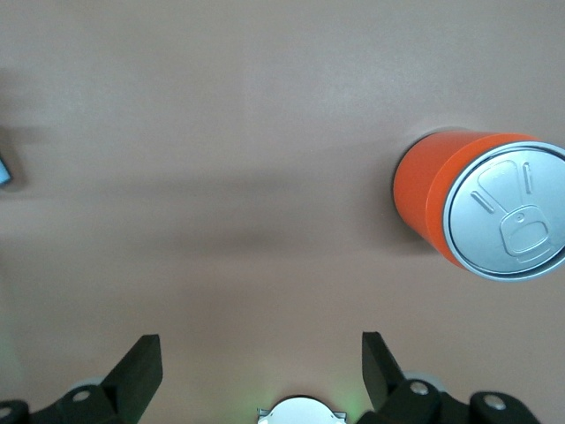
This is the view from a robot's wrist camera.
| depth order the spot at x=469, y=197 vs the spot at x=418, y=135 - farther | the spot at x=418, y=135 |
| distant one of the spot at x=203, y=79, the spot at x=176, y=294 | the spot at x=176, y=294 |
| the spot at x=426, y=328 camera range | 652 millimeters |
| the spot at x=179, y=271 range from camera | 657 millimeters |
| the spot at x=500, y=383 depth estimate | 670 millimeters |
